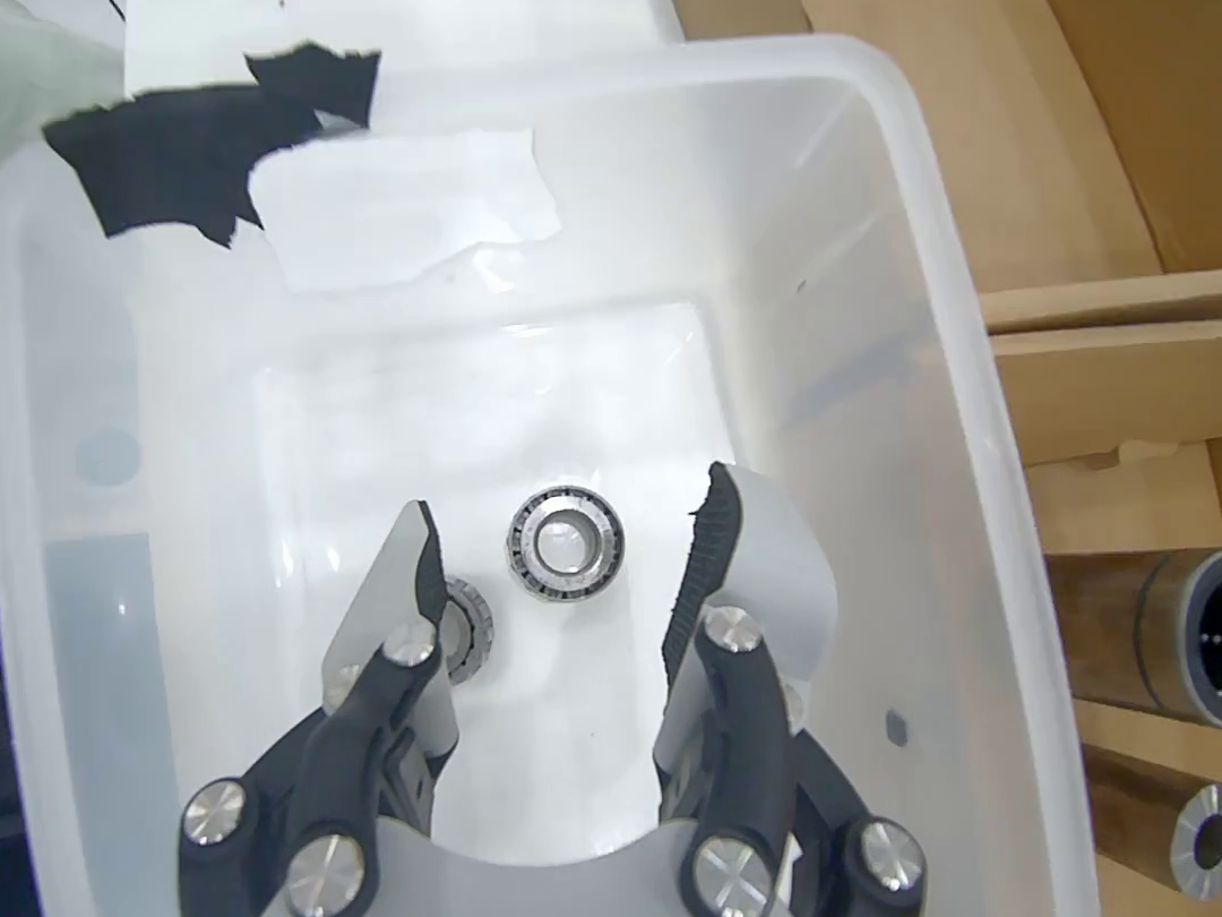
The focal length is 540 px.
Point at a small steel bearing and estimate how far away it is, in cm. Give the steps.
Pixel: (566, 546)
Edge pixels: (515, 572), (616, 517)
Span in the image = √((616 − 515)² + (572 − 517)²) = 115 px
Actual span ≈ 3.7 cm
Depth = focal length × actual span ÷ span in the image = 540 × 3.7 ÷ 115 = 17.4 cm
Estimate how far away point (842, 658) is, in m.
0.16
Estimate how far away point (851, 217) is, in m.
0.12
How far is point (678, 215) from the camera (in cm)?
15.6
